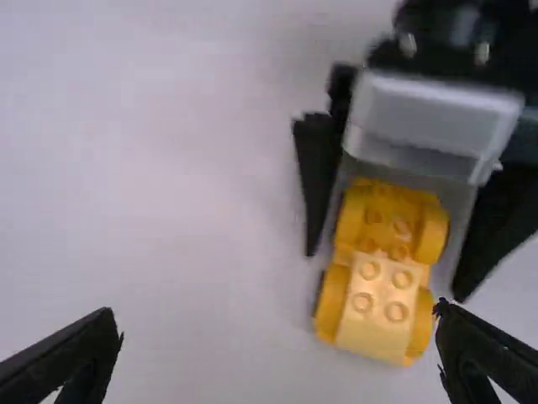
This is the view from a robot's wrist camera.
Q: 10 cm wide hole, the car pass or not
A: yes
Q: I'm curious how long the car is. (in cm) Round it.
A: 10 cm
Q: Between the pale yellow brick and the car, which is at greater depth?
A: the car
